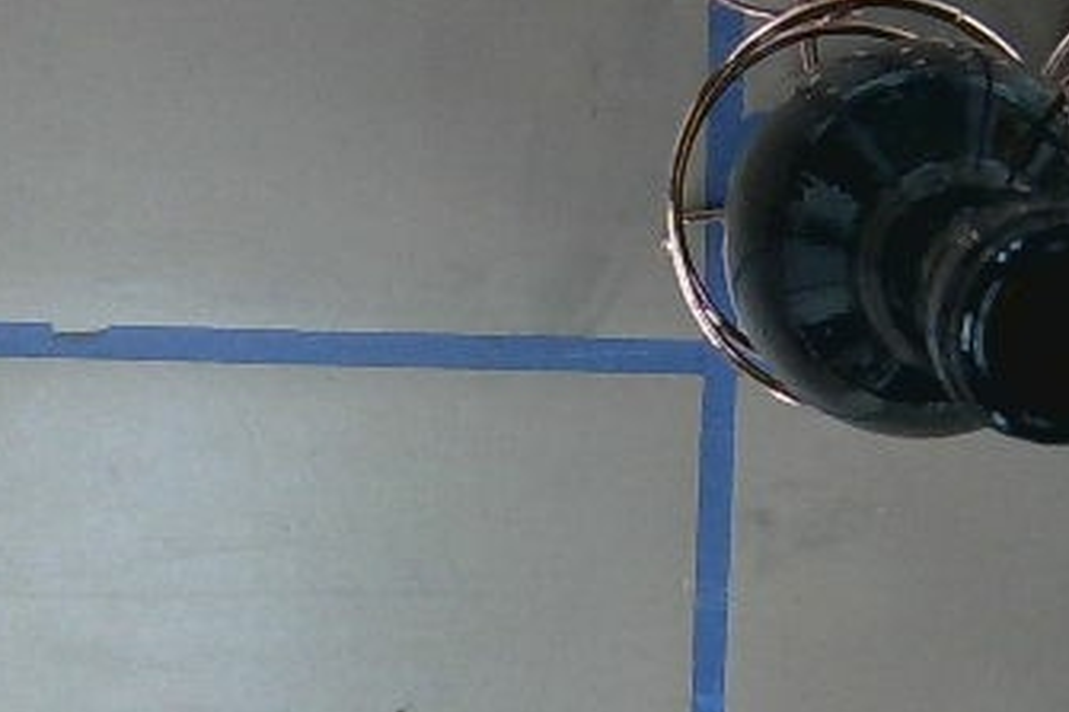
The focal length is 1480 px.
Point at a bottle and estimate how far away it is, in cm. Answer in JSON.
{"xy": [939, 272], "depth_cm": 18.8}
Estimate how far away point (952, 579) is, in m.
0.439
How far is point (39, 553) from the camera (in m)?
0.431
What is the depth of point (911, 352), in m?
0.235
